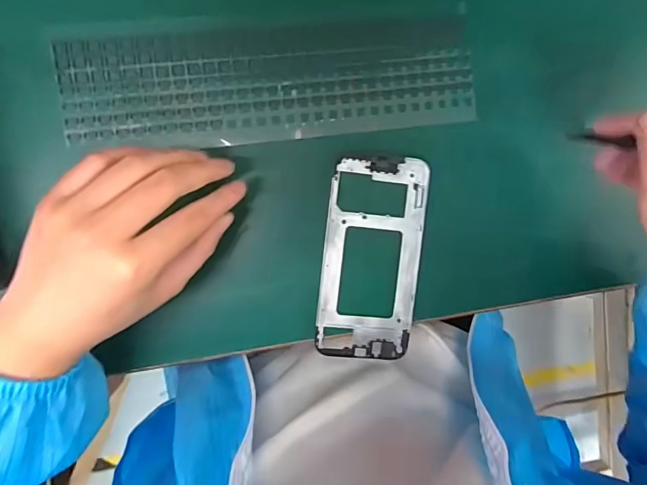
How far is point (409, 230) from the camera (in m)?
0.328
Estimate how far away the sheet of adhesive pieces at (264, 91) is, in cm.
31.9
